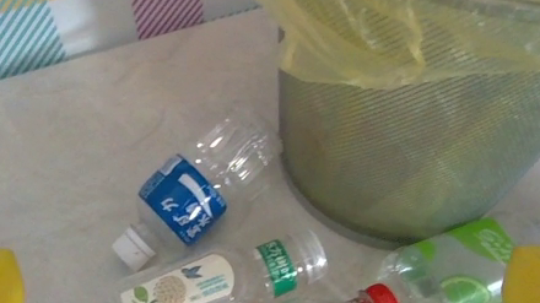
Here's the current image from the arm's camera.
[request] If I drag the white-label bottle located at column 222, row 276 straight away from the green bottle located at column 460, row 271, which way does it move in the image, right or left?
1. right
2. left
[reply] 2. left
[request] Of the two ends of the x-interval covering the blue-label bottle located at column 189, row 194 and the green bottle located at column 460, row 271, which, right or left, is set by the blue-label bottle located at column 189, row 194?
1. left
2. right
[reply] 1. left
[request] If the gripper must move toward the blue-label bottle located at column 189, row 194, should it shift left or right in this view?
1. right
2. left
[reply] 2. left
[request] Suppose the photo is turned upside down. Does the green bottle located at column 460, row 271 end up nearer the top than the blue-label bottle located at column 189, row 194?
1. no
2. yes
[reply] 2. yes
